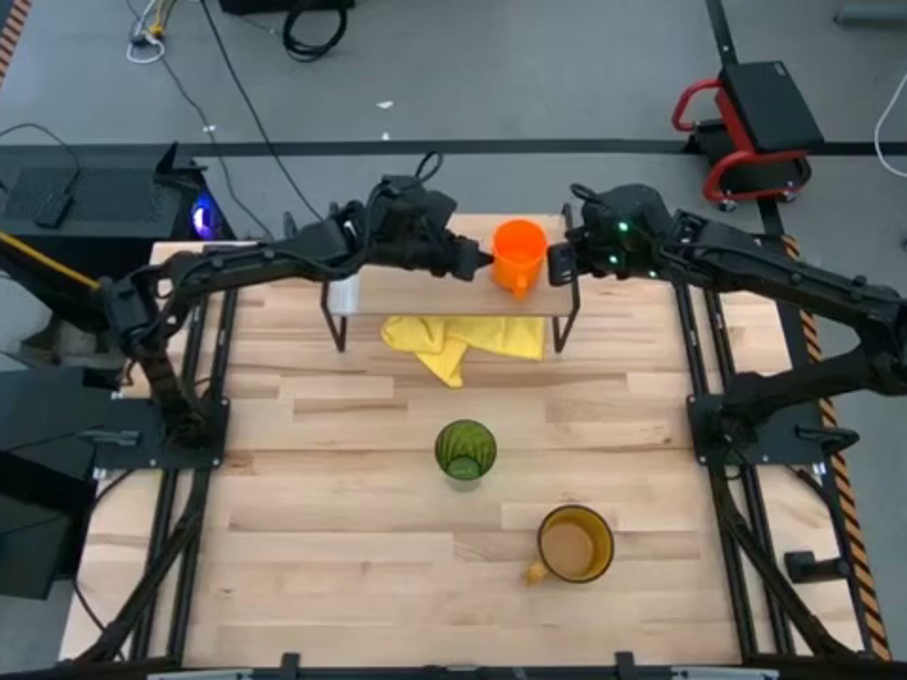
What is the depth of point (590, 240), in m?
0.82
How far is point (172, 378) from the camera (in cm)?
83.1
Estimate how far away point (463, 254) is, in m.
0.79
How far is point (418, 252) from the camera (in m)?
0.83
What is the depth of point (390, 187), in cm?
76.0
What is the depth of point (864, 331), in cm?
66.5
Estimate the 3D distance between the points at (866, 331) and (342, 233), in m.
0.63
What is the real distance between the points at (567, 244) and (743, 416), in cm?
39.2
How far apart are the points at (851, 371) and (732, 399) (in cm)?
19.3
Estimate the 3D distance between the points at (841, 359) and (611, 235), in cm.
33.1
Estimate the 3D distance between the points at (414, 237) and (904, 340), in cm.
60.2
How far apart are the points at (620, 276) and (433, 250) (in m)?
0.26
